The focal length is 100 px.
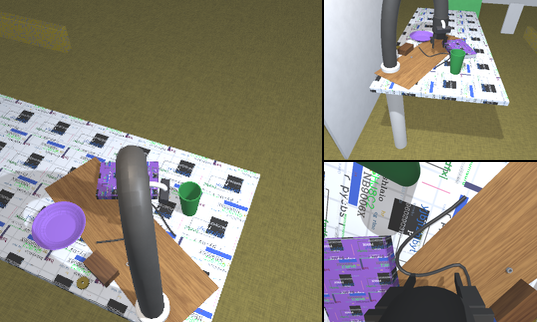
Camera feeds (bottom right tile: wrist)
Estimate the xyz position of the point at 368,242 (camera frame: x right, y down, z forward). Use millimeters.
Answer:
(-95, 1, 167)

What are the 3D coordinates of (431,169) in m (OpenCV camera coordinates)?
(0.003, -0.112, 0.153)

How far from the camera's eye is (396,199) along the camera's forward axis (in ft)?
0.558

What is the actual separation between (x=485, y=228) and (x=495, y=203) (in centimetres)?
4.3

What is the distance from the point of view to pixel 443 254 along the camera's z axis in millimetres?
183

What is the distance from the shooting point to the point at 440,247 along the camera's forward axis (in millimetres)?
180

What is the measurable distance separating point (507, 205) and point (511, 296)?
0.560ft

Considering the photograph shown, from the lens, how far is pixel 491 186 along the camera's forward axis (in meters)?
0.146

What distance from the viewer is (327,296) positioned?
0.202 meters

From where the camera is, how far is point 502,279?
181mm

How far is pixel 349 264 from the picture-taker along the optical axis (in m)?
0.180

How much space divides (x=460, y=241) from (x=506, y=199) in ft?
0.334

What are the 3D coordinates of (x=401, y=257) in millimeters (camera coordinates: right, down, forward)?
(-53, 29, 195)

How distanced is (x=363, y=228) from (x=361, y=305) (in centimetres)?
14.2

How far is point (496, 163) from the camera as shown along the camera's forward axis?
14.0 centimetres

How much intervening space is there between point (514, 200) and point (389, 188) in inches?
8.10

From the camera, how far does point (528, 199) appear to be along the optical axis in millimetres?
144
